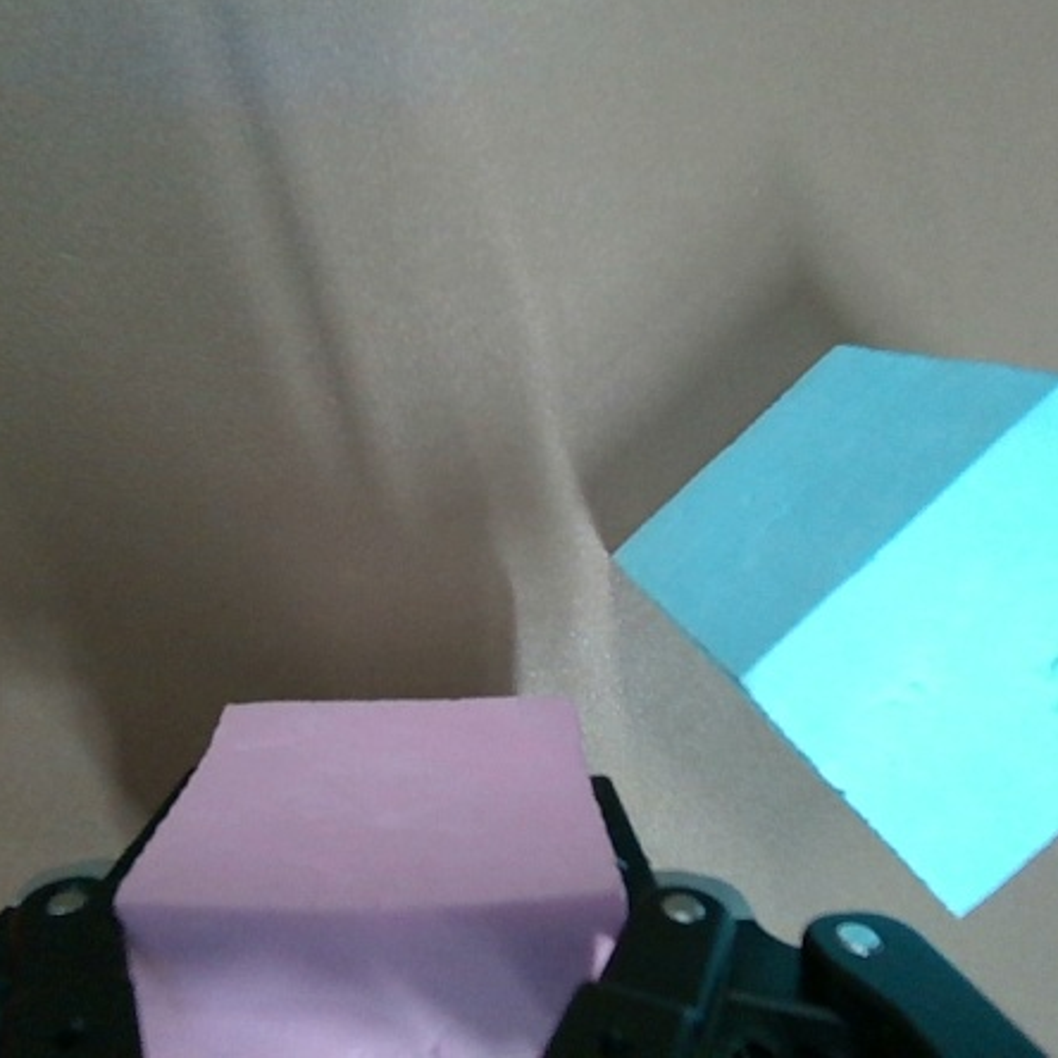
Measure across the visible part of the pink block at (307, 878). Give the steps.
True span ≈ 6.2 cm
Edges: (127, 878), (618, 878)
Span in the image = 618 - 127 = 491 px
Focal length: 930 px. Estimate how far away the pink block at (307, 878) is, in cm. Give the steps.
Distance = focal length * true span / span in the image = 930 * 6.2 / 491 = 11.7 cm
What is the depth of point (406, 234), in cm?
16.3
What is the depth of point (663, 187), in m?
0.167
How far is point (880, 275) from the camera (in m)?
0.176
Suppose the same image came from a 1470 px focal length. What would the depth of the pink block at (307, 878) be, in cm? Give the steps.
Distance = focal length * true span / span in the image = 1470 * 6.2 / 491 = 18.6 cm
